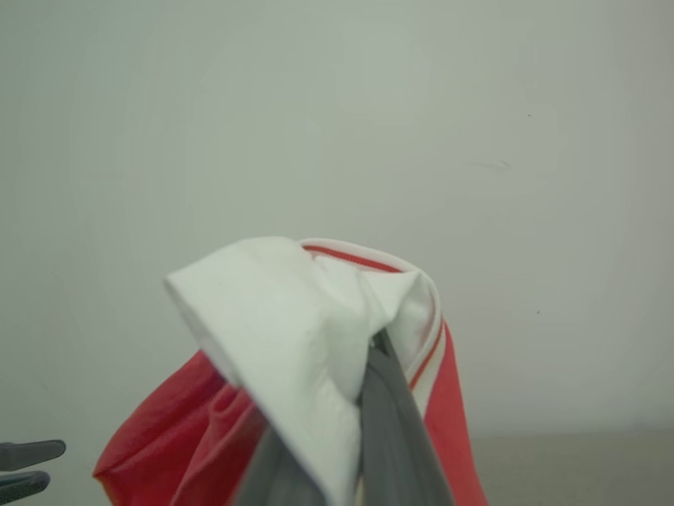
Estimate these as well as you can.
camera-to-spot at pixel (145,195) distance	0.618 meters
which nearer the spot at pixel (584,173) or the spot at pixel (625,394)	the spot at pixel (625,394)
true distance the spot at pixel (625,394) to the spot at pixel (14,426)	1.134 meters
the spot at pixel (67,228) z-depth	0.608 meters
